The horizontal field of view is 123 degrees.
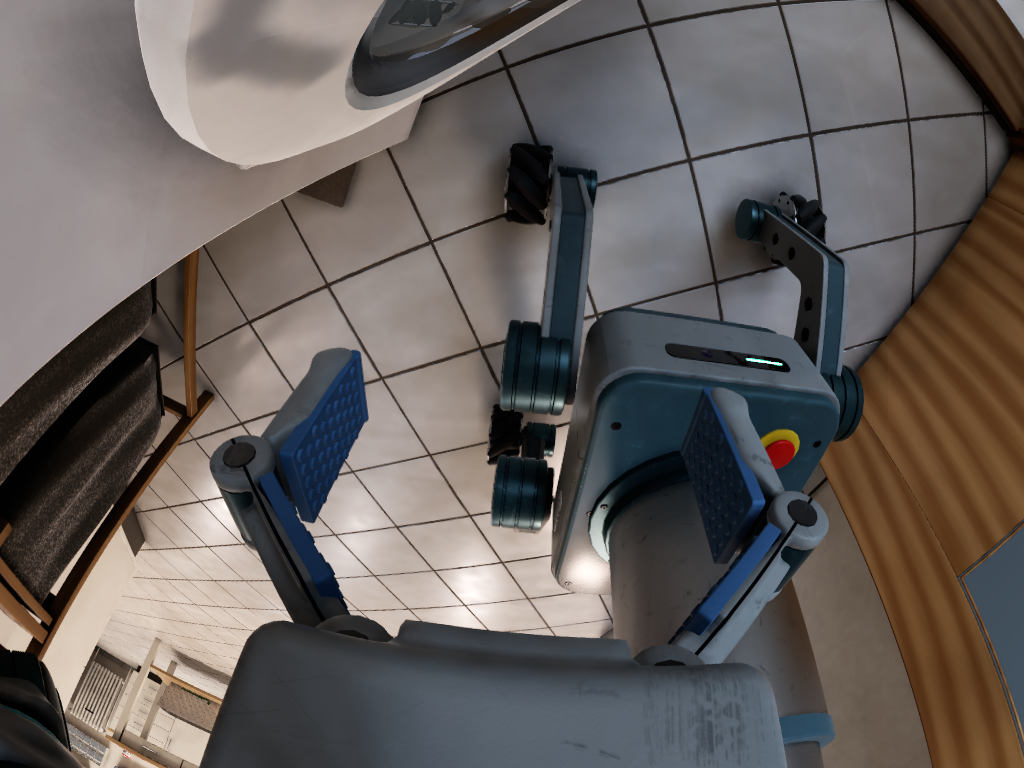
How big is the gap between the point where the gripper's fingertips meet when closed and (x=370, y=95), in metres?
0.188

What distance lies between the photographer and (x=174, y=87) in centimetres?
8.8

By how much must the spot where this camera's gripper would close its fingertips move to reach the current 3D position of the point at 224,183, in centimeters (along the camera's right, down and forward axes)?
(-17.2, -12.2, 9.0)

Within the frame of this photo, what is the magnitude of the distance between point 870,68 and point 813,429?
0.590m

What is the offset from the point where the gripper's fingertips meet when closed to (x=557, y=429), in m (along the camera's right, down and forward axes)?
(0.082, 0.082, 0.769)

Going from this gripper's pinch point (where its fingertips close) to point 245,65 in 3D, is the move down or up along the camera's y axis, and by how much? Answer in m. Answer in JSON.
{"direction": "up", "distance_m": 0.088}

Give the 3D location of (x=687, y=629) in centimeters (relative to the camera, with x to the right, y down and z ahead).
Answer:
(3.2, 4.4, 7.4)

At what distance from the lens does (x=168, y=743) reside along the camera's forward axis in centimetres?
285.1

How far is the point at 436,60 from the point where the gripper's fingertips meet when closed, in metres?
0.255

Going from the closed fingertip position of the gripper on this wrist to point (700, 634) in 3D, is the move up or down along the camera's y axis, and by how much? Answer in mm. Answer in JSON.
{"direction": "down", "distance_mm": 39}

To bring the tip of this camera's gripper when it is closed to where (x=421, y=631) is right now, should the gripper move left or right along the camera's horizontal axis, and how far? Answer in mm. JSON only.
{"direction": "left", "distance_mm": 17}

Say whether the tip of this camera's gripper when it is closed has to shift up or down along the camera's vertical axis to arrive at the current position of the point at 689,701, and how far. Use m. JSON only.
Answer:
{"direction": "down", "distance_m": 0.033}

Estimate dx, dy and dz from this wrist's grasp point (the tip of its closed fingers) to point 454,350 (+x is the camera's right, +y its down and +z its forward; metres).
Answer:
(-0.104, -0.063, 0.684)

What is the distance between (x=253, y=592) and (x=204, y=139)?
1843 mm

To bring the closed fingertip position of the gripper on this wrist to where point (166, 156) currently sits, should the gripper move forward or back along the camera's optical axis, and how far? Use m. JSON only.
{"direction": "forward", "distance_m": 0.027}

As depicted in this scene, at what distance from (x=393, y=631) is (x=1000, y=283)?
75.52 inches

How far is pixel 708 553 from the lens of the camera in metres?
0.319

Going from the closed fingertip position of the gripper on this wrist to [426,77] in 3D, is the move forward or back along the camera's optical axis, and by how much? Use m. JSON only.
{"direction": "forward", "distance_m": 0.131}

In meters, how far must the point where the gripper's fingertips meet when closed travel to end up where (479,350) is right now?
0.686

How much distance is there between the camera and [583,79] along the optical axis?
55.1 cm
